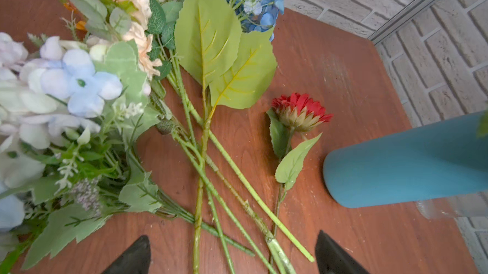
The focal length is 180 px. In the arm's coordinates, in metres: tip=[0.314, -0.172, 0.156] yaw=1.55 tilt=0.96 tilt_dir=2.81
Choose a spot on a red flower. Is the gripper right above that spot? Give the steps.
Red flower: at (300, 111)
Going straight down, the gripper lands at: (182, 236)
Offset right in the image ~ 0.152 m
Offset up in the image ~ 0.160 m
Image right, in the arm's axes = (cos(yaw), sin(yaw)) = (cos(1.55), sin(1.55)) = (0.021, 1.000)
Image up, in the arm's axes = (-sin(yaw), cos(yaw)) = (-1.000, 0.021)
Move = offset right * image right + offset up * image up = 0.152 * (0.021, 1.000) + 0.160 * (-1.000, 0.021) = (-0.157, 0.155) m
Goal = tip + move = (0.314, -0.172) + (-0.157, 0.155) = (0.157, -0.017) m
Distance to move = sqrt((-0.157)**2 + 0.155**2) = 0.221 m
Lined up (within 0.02 m)? 0.221 >= 0.02, so no
